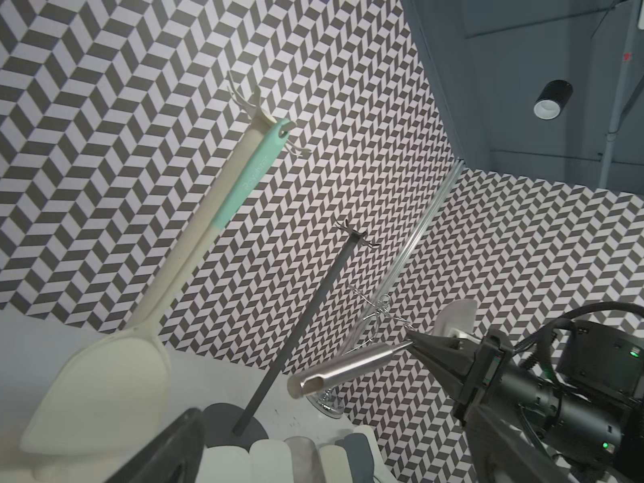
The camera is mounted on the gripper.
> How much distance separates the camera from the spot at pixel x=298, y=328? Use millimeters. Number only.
485
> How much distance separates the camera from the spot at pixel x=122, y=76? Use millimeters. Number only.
428
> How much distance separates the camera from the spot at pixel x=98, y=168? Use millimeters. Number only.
439
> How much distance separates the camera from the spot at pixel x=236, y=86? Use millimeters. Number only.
524
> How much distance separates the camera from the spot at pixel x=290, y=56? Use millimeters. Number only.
567
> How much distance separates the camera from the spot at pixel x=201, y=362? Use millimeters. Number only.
599
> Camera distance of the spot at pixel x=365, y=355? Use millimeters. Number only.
229
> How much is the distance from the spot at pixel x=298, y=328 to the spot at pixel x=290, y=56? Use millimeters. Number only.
502
